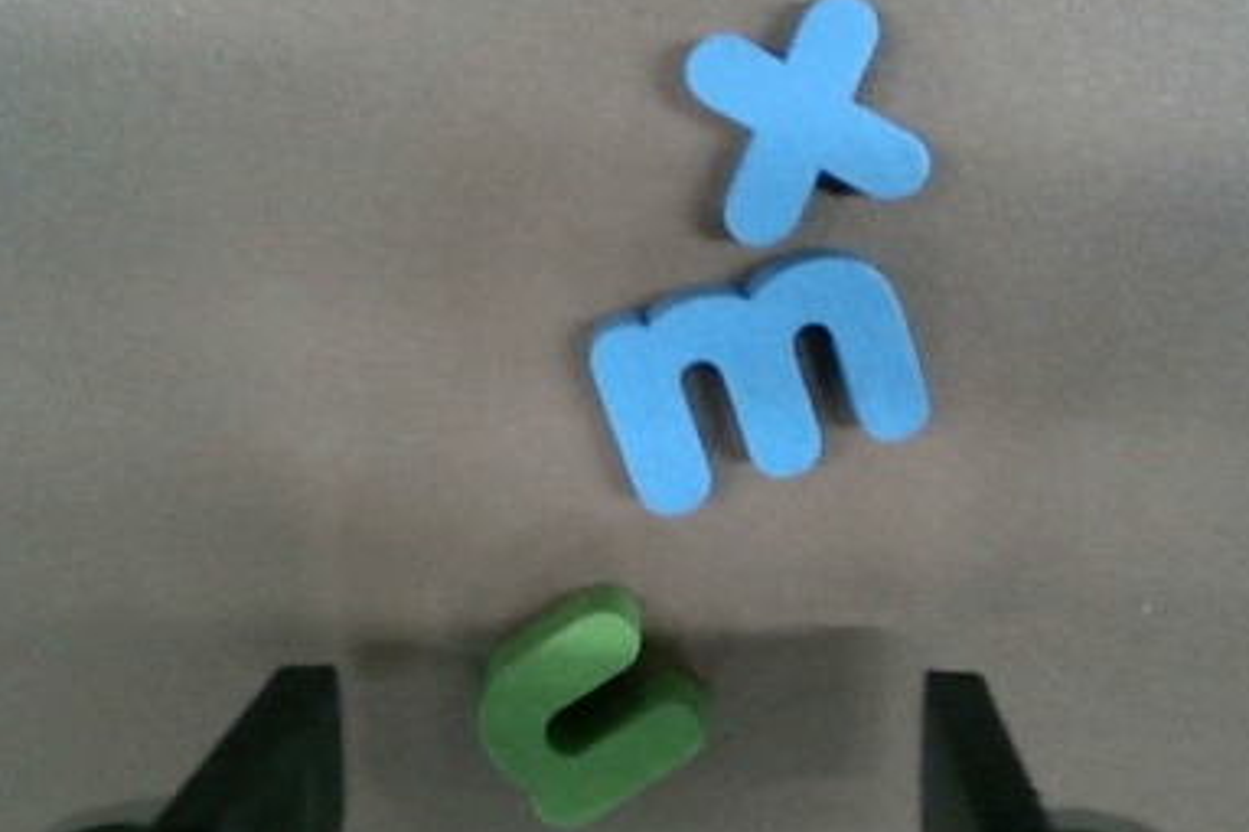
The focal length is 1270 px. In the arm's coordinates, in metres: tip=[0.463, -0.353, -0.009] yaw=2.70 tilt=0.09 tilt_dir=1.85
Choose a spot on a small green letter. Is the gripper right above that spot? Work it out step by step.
Small green letter: pixel (585, 732)
Spot straight below the gripper: (629, 766)
Error right in the picture ≈ -0.005 m
Error up in the picture ≈ 0.008 m
Picture right, in the arm's axes = (cos(yaw), sin(yaw)) = (cos(2.70), sin(2.70)) = (-0.904, 0.427)
Picture up, in the arm's axes = (-sin(yaw), cos(yaw)) = (-0.427, -0.904)
Move = error right × picture right + error up × picture up = -0.005 × (-0.904, 0.427) + 0.008 × (-0.427, -0.904) = (0.001, -0.009) m
Target = tip + move = (0.463, -0.353) + (0.001, -0.009) = (0.464, -0.362) m
Length of the move = √(0.001² + (-0.009)²) = 0.009 m
Lined up (within 0.02 m)? 0.009 < 0.02, so yes
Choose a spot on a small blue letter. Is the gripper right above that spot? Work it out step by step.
Small blue letter: pixel (732, 331)
Spot straight below the gripper: (629, 766)
Error right in the picture ≈ 0.014 m
Error up in the picture ≈ 0.060 m
Picture right, in the arm's axes = (cos(yaw), sin(yaw)) = (cos(2.70), sin(2.70)) = (-0.904, 0.427)
Picture up, in the arm's axes = (-sin(yaw), cos(yaw)) = (-0.427, -0.904)
Move = error right × picture right + error up × picture up = 0.014 × (-0.904, 0.427) + 0.060 × (-0.427, -0.904) = (-0.038, -0.048) m
Target = tip + move = (0.463, -0.353) + (-0.038, -0.048) = (0.425, -0.401) m
Length of the move = √((-0.038)² + (-0.048)²) = 0.061 m
Lined up (within 0.02 m)? 0.061 ≥ 0.02, so no
